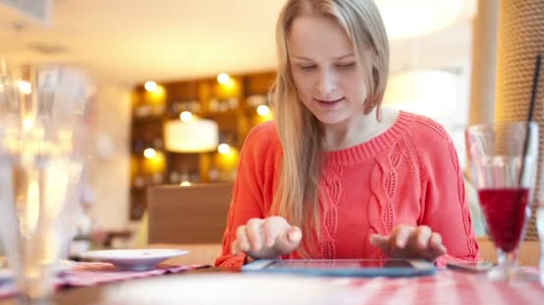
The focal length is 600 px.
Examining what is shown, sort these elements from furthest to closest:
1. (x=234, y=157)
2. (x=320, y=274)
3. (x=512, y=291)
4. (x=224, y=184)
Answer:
(x=234, y=157), (x=224, y=184), (x=320, y=274), (x=512, y=291)

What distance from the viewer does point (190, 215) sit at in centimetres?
222

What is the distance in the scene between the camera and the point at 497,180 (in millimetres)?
655

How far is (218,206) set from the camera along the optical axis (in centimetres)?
219

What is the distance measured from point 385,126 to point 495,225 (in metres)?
0.68

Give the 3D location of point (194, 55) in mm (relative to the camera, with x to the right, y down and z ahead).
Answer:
(-838, -1052, 6485)

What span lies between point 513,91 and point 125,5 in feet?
12.4

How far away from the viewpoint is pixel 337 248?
1205mm

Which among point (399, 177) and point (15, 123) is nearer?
point (15, 123)

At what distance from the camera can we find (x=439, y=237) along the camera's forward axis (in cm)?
79

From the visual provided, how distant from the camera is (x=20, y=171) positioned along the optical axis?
45cm

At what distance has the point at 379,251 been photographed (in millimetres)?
1161

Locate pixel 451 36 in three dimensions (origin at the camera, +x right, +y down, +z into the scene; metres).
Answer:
(1.77, -1.14, 5.86)

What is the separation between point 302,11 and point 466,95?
243 inches

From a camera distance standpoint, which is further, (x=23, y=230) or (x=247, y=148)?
(x=247, y=148)

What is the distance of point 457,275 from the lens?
70 cm

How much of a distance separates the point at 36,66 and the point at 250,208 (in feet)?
2.70

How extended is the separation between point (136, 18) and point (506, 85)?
3968 mm

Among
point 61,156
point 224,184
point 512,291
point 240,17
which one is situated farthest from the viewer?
point 240,17

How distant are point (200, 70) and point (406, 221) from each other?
6.19 m

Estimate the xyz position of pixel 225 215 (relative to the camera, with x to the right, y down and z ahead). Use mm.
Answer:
(-172, 234, 2201)

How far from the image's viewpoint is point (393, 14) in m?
3.10

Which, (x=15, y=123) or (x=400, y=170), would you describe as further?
(x=400, y=170)
